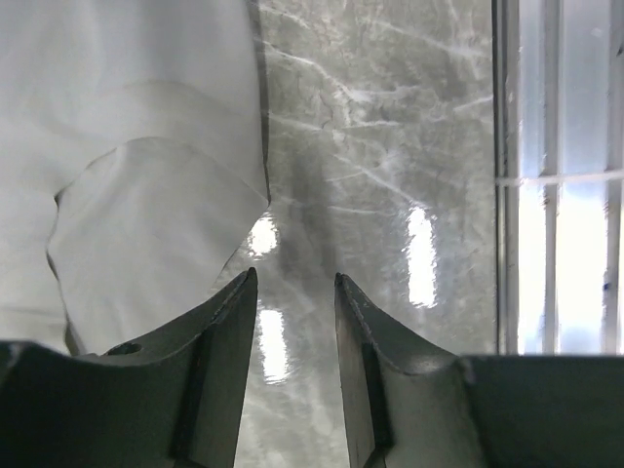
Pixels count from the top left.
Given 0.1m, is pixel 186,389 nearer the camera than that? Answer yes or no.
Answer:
yes
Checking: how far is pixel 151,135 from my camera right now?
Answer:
~0.183m
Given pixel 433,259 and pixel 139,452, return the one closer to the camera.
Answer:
pixel 139,452
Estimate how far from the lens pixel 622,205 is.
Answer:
~0.176m
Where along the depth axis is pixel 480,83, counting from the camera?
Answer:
~0.175m
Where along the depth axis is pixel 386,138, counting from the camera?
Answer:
~0.180m
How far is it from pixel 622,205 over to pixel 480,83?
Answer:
~0.087m
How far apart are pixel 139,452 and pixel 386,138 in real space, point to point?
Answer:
~0.158m
